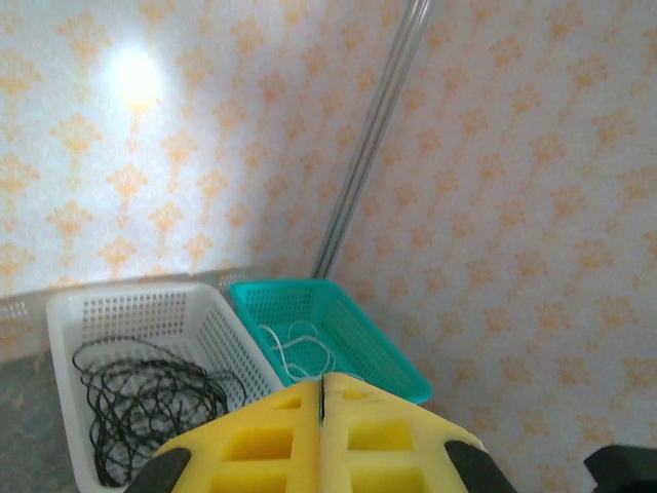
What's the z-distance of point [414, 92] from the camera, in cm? 82.4 centimetres.
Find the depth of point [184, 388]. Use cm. 63.2 centimetres.
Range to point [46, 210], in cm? 54.7 centimetres.
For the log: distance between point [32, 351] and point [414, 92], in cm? 82.1 centimetres.
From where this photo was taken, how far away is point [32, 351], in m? 0.616 metres.
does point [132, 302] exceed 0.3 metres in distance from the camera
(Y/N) Y.
